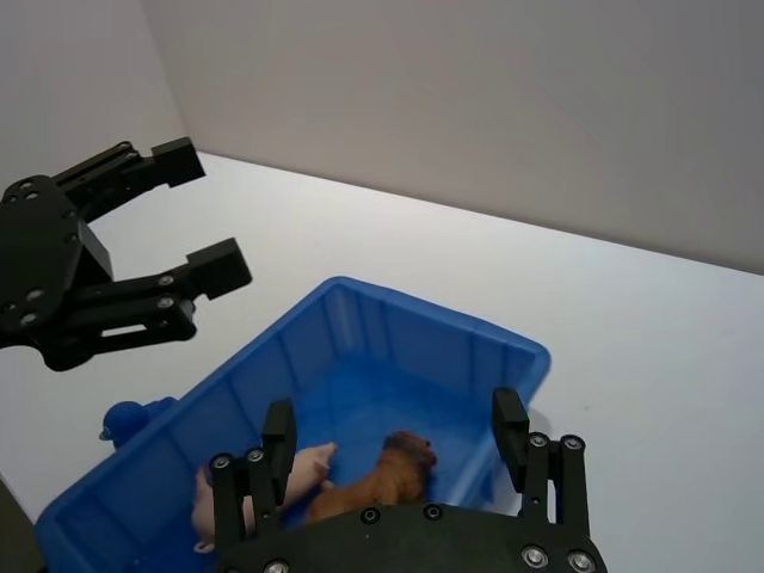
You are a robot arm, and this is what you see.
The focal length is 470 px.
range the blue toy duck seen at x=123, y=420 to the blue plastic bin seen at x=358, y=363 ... 17.2 cm
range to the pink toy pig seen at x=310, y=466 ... 29.0 cm
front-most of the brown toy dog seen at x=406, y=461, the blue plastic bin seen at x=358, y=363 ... the brown toy dog
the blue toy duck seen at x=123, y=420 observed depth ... 31.9 cm
